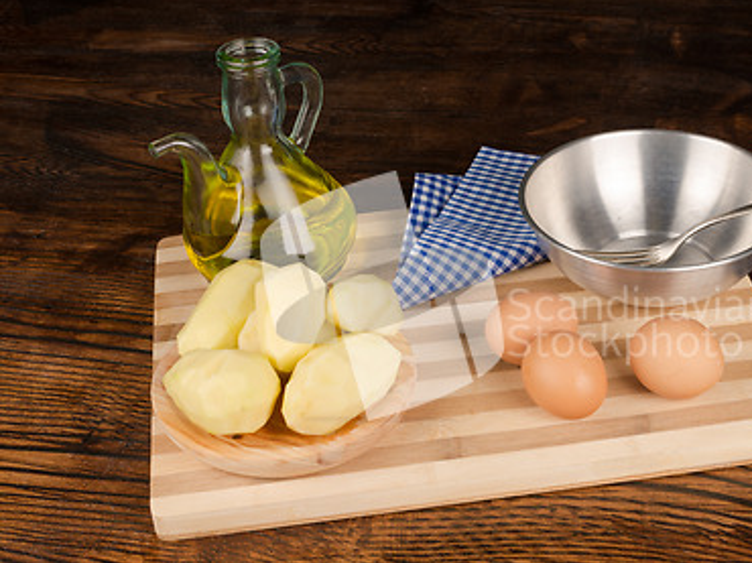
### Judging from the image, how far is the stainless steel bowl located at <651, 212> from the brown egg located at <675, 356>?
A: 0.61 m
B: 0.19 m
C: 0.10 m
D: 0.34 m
B

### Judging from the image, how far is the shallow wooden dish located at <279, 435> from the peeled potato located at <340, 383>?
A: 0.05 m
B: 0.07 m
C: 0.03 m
A

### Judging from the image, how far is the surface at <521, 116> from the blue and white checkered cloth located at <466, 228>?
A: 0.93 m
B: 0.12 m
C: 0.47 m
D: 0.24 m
D

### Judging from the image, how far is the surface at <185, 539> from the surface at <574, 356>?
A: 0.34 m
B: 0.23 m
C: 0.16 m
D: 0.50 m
B

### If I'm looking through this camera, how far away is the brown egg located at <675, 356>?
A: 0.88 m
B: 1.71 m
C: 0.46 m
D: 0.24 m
A

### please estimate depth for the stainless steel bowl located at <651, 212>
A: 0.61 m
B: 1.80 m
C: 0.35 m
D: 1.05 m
D

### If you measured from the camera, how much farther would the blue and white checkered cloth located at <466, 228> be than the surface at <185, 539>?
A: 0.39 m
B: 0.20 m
B

